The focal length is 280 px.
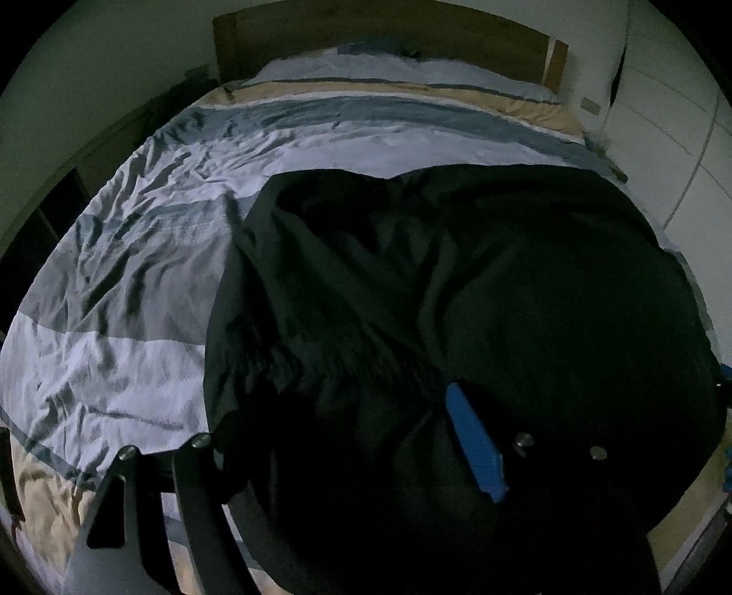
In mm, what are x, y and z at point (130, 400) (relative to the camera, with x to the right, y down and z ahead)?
(-244, 98, 208)

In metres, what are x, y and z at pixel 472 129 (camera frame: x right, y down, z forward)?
(0.306, -0.493, 0.623)

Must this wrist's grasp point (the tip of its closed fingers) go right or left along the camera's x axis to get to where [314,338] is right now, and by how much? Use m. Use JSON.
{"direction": "left", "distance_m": 0.024}

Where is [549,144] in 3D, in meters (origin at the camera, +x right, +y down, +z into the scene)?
(0.626, -0.545, 0.671)

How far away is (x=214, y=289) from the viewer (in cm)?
29.2

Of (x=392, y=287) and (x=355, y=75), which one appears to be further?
(x=355, y=75)

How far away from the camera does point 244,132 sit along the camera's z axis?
1.889 feet

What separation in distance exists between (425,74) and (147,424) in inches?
52.88

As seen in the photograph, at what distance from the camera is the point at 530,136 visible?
68.7cm

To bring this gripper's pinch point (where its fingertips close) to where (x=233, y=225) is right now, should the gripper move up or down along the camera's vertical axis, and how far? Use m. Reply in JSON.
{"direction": "up", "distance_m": 0.149}

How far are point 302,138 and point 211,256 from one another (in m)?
0.372

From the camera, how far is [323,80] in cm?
84.9

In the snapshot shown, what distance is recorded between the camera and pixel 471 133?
1.974 feet

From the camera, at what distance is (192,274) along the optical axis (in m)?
0.305

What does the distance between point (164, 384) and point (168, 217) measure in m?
0.302

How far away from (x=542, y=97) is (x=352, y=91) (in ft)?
2.883

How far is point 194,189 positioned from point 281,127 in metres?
0.296

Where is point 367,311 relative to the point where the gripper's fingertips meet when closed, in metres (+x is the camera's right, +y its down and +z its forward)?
(0.003, -0.032, 0.015)

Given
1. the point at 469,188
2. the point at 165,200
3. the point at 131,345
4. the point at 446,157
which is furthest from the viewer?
the point at 446,157

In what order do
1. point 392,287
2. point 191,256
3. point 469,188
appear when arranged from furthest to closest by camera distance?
point 191,256 > point 469,188 > point 392,287

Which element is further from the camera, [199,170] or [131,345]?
[199,170]

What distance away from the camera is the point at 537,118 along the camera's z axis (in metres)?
0.812

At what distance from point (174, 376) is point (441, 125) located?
0.787 metres

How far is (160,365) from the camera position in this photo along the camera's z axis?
236mm

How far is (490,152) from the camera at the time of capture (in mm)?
537

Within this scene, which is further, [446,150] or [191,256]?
[446,150]

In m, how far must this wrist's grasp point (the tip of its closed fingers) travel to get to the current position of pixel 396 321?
0.035
